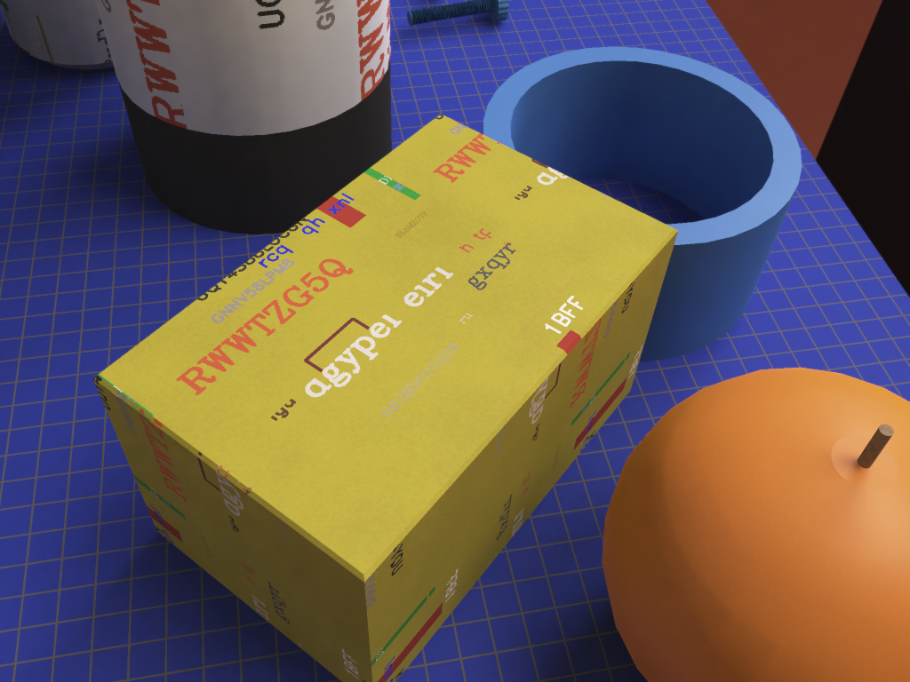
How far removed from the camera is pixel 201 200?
0.298 meters

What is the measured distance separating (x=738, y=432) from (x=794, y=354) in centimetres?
11.7

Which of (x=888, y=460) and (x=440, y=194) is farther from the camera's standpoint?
(x=440, y=194)

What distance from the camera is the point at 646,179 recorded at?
327 mm

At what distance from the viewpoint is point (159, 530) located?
23.2cm

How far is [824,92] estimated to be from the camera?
4.748 feet

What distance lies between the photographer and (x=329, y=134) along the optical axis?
0.940ft

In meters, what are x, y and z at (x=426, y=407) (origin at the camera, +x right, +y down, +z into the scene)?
(-0.006, 0.013, 0.184)

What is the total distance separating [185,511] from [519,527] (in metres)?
0.083

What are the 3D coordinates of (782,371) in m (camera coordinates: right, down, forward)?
(0.068, 0.006, 0.193)

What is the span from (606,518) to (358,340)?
2.60 inches

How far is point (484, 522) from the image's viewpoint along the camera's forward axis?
0.679ft

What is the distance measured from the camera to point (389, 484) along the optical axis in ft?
0.565

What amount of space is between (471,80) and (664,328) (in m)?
0.151

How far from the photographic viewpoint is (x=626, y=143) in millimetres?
319

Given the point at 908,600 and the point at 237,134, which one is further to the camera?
the point at 237,134
